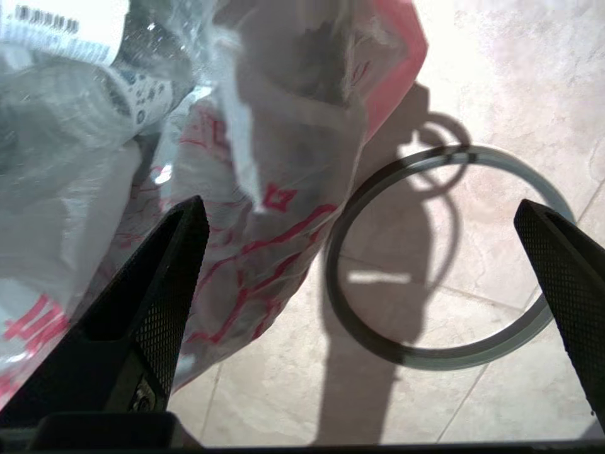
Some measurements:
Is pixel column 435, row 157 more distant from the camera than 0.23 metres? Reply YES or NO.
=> YES.
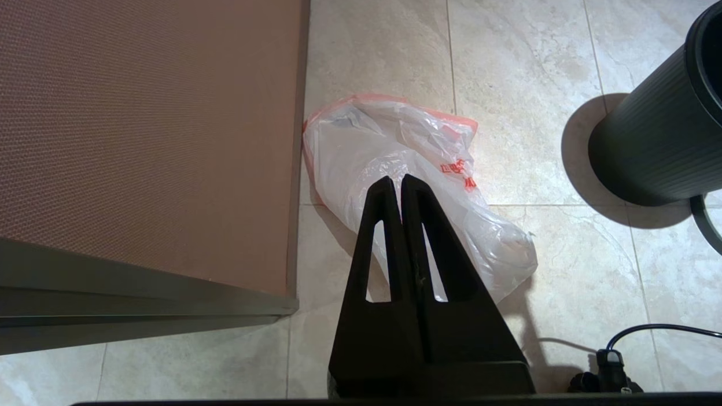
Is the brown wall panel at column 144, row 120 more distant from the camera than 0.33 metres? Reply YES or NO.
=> NO.
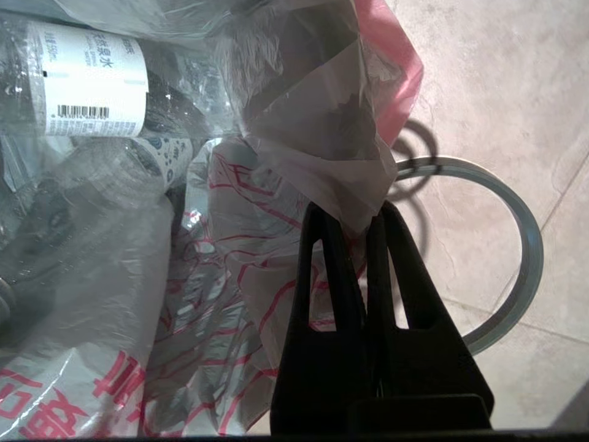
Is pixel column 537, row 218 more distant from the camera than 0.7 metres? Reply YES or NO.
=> NO.
